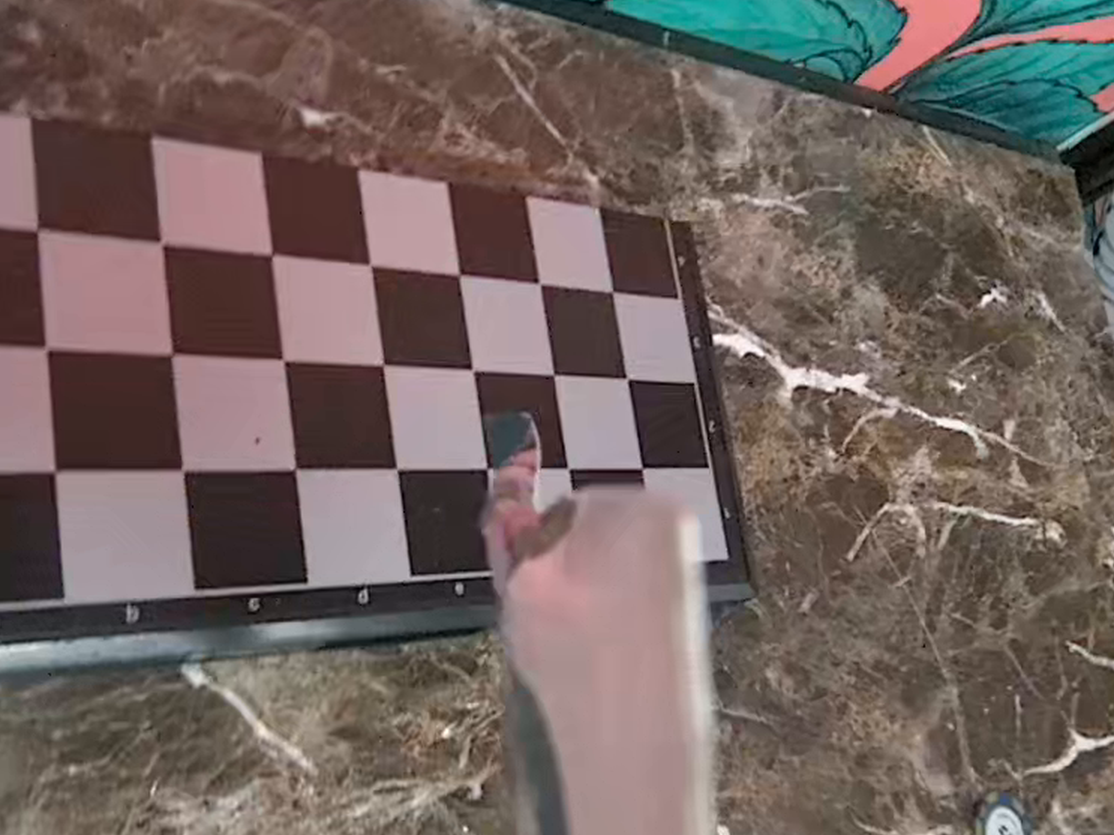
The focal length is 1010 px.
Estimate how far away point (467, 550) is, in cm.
31.7
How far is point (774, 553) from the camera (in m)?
0.425
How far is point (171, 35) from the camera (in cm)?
33.5
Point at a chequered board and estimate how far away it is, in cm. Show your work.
Position in the image: (204, 345)
Endpoints: (292, 158), (299, 617)
Size in pixels = sqrt((299 - 292)**2 + (617 - 158)**2) = 459 px
Physical size ~ 13.4 cm
Distance from the camera = focal length * physical size / size in pixels = 1010 * 13.4 / 459 = 29.5 cm
